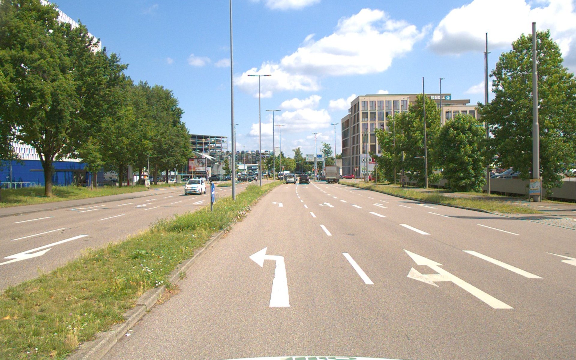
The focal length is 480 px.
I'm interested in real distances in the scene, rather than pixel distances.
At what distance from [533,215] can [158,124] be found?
6576cm

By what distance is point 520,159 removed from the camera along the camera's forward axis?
97.3 feet

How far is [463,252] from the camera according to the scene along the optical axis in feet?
34.3

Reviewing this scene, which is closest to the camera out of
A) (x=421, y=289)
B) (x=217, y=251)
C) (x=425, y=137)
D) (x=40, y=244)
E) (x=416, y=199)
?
(x=421, y=289)

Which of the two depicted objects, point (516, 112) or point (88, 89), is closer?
point (516, 112)

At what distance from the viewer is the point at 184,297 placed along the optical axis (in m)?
6.28

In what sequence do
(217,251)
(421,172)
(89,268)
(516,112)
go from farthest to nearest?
(421,172)
(516,112)
(217,251)
(89,268)

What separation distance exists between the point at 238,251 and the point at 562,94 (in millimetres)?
25463

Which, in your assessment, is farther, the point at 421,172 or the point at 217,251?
the point at 421,172

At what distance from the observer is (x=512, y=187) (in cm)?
4572

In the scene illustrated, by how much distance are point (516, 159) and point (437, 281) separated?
25.2 meters

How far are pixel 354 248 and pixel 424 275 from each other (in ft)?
9.96

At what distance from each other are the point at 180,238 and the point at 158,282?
4.30m

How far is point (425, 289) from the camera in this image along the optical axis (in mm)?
6906

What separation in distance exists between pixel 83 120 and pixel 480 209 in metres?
34.9

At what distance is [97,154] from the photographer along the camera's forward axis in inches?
2038

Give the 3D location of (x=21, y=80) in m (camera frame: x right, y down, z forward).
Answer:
(-17.11, -5.80, 30.53)

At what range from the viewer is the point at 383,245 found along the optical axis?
1141 centimetres

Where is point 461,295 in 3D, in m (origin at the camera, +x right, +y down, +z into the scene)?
(2.30, 1.54, 6.60)

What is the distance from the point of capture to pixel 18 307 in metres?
5.35

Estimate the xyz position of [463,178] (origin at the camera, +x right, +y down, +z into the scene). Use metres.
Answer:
(15.32, 0.09, 43.33)

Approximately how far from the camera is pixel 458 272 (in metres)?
8.19

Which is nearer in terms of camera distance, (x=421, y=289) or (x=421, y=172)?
(x=421, y=289)
